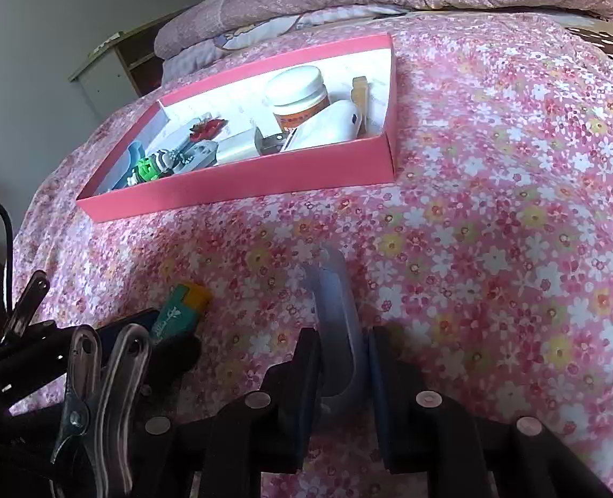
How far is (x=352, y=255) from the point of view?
0.151 meters

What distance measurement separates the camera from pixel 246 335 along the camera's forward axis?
0.144 meters

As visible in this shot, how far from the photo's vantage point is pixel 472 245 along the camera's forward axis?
5.16 inches

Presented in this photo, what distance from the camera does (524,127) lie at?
0.535 feet

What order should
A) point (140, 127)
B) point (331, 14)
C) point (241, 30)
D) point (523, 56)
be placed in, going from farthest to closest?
1. point (241, 30)
2. point (331, 14)
3. point (140, 127)
4. point (523, 56)

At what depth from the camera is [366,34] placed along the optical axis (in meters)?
0.403

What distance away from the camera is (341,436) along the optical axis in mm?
103

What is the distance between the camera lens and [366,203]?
167 millimetres

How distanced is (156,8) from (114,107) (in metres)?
0.962

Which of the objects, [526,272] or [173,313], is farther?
[173,313]

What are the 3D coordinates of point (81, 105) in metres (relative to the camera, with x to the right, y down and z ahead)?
(-1.169, -0.719, 1.270)

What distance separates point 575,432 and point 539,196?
107 mm

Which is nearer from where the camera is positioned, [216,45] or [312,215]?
[312,215]

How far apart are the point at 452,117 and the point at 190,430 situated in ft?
0.711

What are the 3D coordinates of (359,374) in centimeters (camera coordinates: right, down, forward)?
(1.7, 4.2, 10.4)

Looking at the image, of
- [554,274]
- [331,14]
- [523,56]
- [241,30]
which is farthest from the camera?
[241,30]

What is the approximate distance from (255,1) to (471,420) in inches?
35.15

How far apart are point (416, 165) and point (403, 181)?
14 millimetres

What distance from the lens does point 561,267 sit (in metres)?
0.105

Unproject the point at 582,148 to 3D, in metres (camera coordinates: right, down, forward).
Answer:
(0.156, -0.060, 0.133)

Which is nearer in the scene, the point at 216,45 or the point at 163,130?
the point at 163,130

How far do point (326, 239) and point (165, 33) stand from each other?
101.0cm

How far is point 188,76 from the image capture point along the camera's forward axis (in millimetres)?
587
